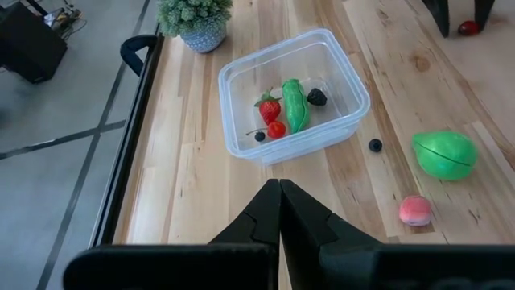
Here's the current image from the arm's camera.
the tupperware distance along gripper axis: 11 inches.
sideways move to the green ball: 6 inches to the right.
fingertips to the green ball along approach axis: 5 inches.
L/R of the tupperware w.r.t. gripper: Right.
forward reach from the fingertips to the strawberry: 11 inches.
